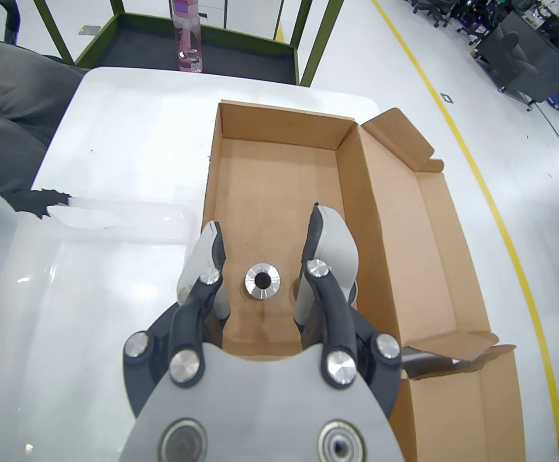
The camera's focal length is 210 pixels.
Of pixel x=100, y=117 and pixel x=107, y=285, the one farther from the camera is pixel x=100, y=117.
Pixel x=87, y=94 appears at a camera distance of 13.6 inches.
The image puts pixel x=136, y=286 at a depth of 10.0 inches.
